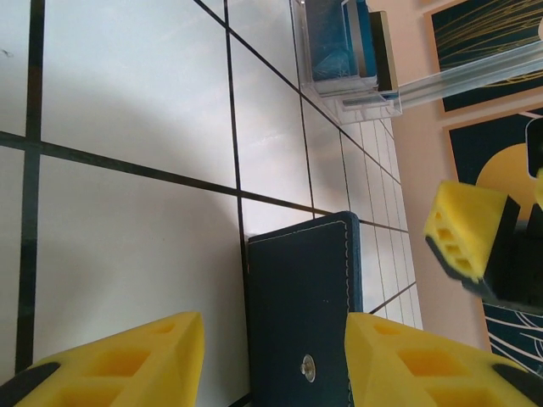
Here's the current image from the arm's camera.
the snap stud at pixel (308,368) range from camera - 12.0 cm
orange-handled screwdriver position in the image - not in frame
